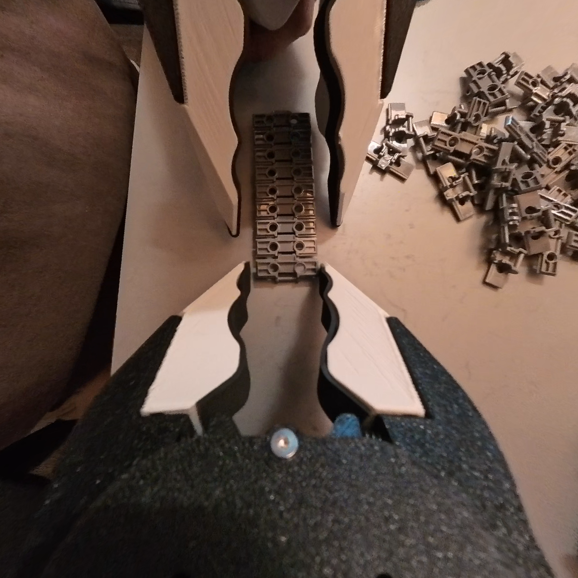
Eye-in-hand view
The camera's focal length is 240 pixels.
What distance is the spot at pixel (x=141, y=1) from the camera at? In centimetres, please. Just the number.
8.3

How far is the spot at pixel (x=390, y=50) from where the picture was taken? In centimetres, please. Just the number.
10.3

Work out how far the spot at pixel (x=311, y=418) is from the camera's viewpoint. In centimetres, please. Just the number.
14.7

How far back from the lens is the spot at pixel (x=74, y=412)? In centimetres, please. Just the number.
19.7

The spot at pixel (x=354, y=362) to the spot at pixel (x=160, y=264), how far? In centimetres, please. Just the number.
13.6

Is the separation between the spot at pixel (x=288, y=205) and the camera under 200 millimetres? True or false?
true

